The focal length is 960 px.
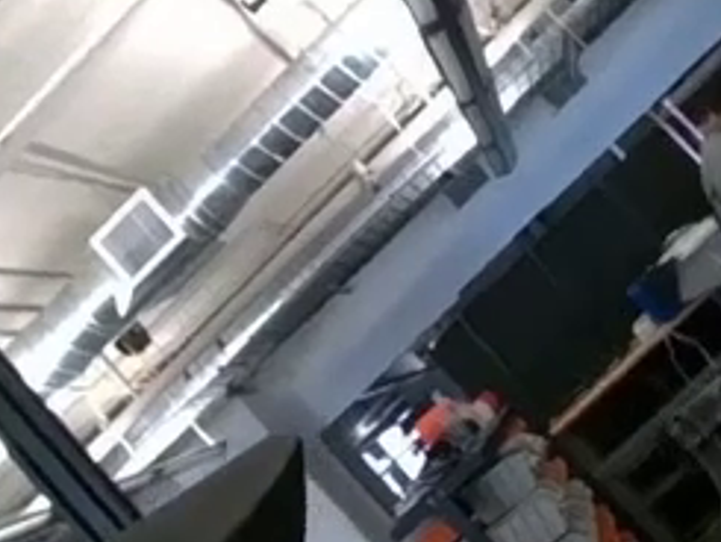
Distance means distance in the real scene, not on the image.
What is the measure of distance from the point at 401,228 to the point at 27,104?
223.2cm

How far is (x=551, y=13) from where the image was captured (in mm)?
4384

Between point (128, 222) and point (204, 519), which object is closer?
point (204, 519)

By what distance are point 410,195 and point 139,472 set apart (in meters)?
1.942

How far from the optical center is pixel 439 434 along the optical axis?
2.964 meters

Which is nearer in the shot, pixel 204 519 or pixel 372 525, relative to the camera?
pixel 204 519

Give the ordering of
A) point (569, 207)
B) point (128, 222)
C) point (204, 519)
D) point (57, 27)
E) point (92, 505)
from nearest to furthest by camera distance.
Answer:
point (204, 519) → point (92, 505) → point (57, 27) → point (128, 222) → point (569, 207)

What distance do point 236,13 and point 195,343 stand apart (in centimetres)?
185.2

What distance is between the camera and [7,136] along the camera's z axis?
3.031m

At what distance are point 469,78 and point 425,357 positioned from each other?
1543 mm

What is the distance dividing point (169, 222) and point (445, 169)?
5.209 ft

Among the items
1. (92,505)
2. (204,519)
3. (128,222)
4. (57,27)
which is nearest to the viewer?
(204,519)

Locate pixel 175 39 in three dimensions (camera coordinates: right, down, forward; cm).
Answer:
(-63.7, -79.9, 337.3)

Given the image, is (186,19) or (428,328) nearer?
(186,19)

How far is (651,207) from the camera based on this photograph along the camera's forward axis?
4.353 m

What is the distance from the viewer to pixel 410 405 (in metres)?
4.628

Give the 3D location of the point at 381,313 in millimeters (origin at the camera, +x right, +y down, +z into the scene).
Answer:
(113, 220, 4796)

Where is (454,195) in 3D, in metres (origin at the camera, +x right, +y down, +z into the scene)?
(0.481, -0.372, 4.766)

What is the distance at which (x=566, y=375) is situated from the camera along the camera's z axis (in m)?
4.328

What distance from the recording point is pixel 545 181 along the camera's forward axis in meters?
4.597

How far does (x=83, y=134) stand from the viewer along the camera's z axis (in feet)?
11.201

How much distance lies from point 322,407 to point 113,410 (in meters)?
1.016

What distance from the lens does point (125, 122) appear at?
3.523 meters
